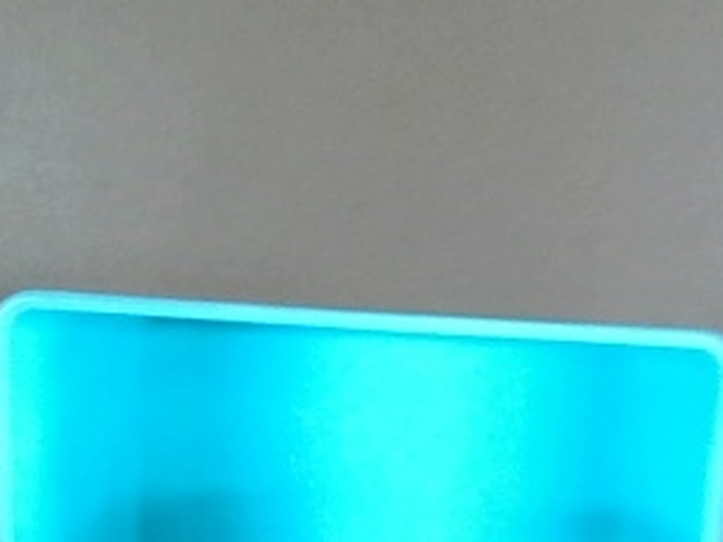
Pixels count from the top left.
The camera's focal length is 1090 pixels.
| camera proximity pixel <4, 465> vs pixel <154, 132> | Pixel <4, 465> |
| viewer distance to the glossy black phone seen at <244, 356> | Not visible |
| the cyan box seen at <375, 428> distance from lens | 0.277 m |
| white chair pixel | Not found |
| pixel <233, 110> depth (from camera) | 0.279 m |
